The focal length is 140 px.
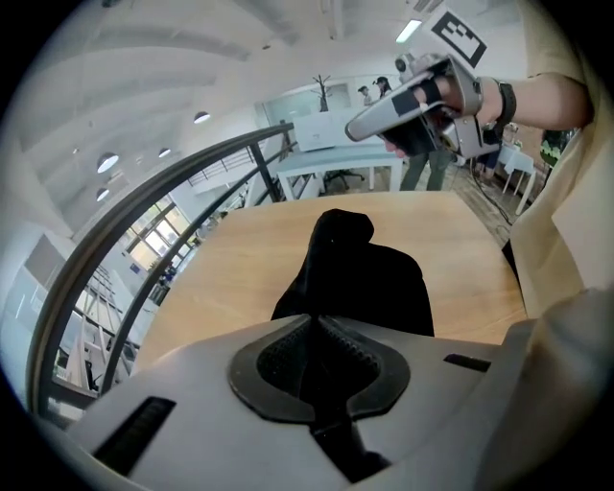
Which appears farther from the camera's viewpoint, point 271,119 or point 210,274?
point 271,119

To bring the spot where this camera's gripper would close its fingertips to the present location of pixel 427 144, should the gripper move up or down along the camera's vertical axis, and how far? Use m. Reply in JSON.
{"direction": "up", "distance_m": 0.172}

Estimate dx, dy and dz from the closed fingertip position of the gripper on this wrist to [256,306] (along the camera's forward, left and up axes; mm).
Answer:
(120, 103, -55)

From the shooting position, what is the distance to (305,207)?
0.42 m

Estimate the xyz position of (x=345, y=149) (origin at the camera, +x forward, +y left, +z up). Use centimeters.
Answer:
(85.5, -22.4, 62.8)

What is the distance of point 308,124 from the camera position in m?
0.85

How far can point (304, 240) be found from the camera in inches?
12.62

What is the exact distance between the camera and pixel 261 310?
8.81 inches

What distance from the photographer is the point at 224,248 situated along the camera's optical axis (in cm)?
37.1

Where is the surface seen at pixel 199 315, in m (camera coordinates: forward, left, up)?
(0.234, 0.230, -0.148)

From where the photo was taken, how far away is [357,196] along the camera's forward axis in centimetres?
40.1

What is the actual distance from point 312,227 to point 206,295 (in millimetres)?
286

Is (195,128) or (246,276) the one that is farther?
(195,128)

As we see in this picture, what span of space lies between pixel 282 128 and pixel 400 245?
146.4 cm

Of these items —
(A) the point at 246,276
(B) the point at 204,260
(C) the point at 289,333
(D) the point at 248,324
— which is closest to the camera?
(C) the point at 289,333

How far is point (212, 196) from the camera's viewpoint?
6.11 m

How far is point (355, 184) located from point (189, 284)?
2.56 m

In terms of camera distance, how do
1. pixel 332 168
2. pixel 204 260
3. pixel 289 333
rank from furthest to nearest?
pixel 332 168 → pixel 204 260 → pixel 289 333

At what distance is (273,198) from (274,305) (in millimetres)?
1014

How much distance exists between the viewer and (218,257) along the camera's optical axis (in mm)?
350

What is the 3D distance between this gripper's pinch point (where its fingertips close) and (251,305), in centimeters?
17.6

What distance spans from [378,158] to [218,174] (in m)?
6.87

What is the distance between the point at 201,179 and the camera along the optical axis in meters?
5.54

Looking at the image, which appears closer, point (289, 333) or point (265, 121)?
point (289, 333)

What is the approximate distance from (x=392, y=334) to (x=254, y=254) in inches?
12.38

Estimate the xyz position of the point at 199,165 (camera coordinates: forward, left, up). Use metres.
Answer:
(0.461, 0.459, 0.318)

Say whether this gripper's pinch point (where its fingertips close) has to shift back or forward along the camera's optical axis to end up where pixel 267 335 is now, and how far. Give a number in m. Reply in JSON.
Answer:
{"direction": "back", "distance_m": 0.039}
